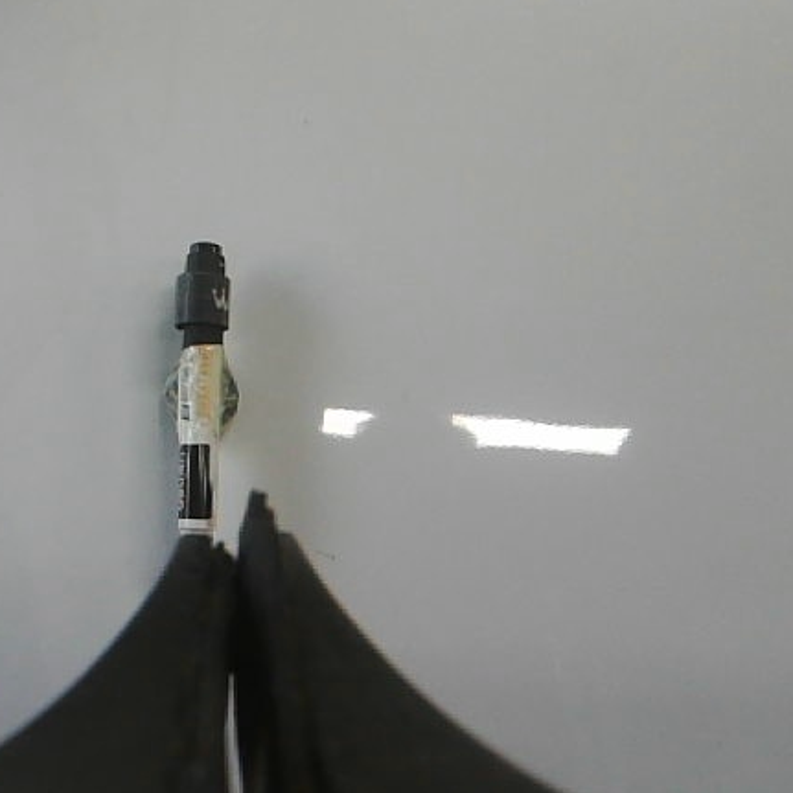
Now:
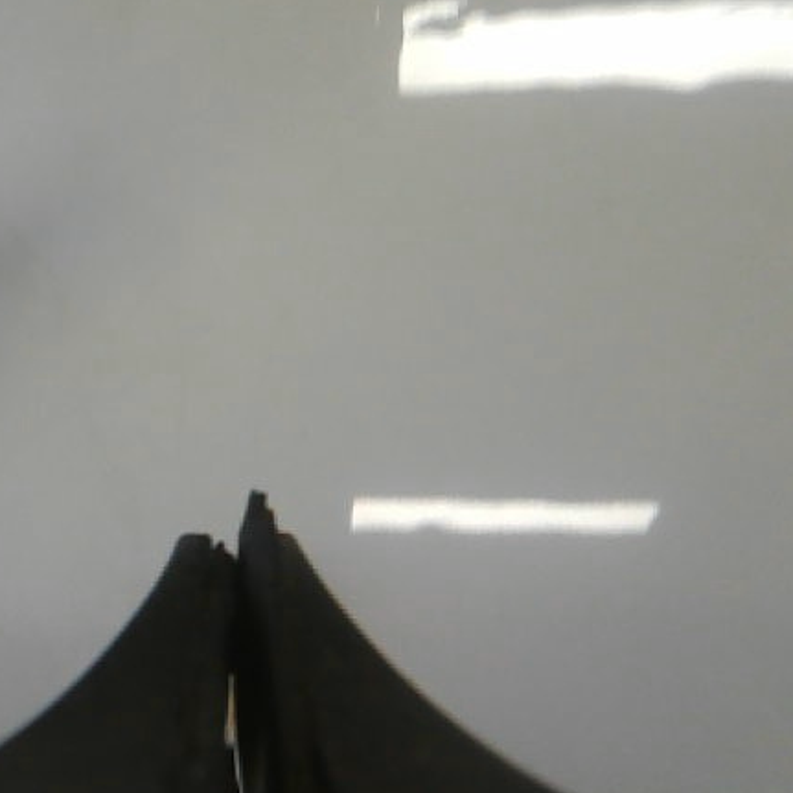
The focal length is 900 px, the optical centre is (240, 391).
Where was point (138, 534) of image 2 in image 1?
[115, 223]
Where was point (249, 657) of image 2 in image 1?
on the gripper
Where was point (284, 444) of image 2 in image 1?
[285, 134]
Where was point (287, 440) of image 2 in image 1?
[289, 130]
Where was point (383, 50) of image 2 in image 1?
out of view
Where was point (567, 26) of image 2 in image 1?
out of view
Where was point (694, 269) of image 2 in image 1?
out of view
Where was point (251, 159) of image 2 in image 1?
out of view
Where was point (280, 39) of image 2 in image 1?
out of view
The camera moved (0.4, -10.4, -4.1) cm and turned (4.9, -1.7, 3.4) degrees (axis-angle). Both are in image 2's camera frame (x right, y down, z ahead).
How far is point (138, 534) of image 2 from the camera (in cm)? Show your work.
In image 1: (115, 223)
Lens distortion: small
With the camera's turn undone = (115, 223) rotated by (-4.9, 1.7, -3.4) degrees = (136, 309)
Disparity in y = 309 - 534 = -225 px
Pixels from centre = 309 - 391 = -82 px
Depth = (focal length * move down - pixels from centre * move ahead) / disparity = (900 * (-10.4) - (-82) * (-4.1)) / (-225) = (-9360 - 336.2) / (-225) = -9696.2 / (-225) = 43.1 cm
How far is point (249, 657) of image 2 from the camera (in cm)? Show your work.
In image 1: it moves with the camera, so can't triangulate
Depth: about 10.8 cm
